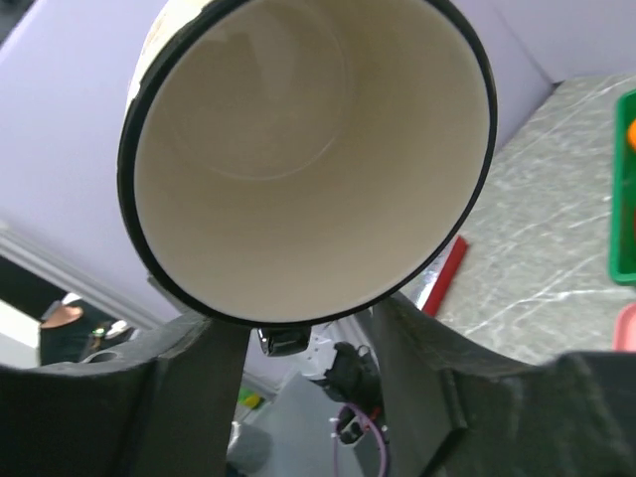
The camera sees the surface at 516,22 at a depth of 0.849 meters.
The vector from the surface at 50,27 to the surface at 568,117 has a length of 1.029 meters.
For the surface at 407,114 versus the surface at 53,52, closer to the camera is the surface at 407,114.
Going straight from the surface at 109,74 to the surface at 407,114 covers 0.824 meters.
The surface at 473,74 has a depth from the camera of 0.085 meters.
